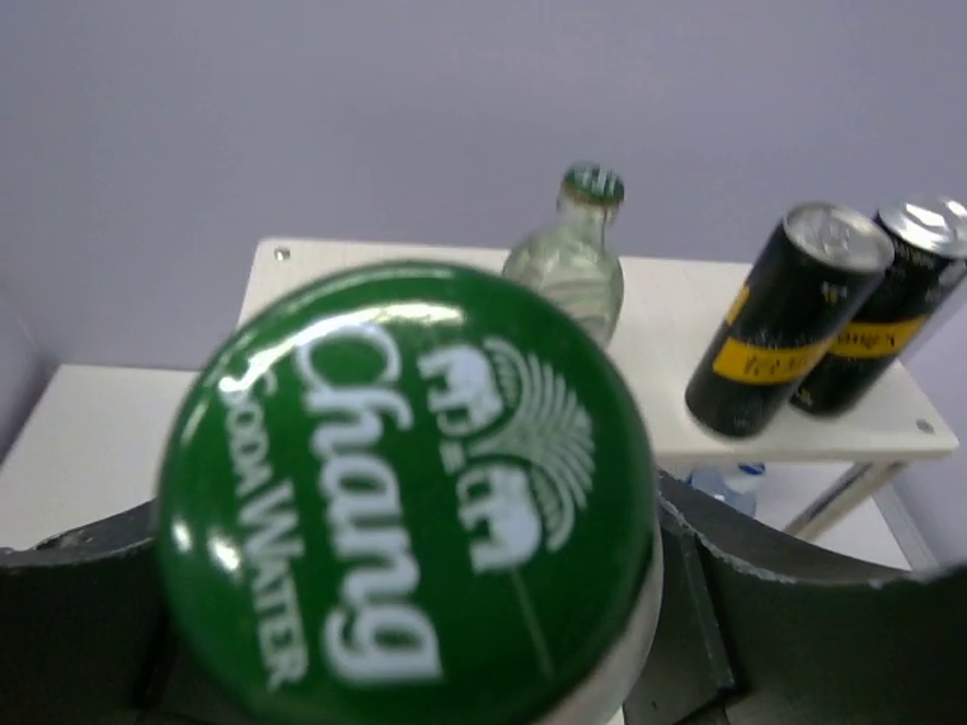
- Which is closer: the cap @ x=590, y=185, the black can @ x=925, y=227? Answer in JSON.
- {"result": "cap"}
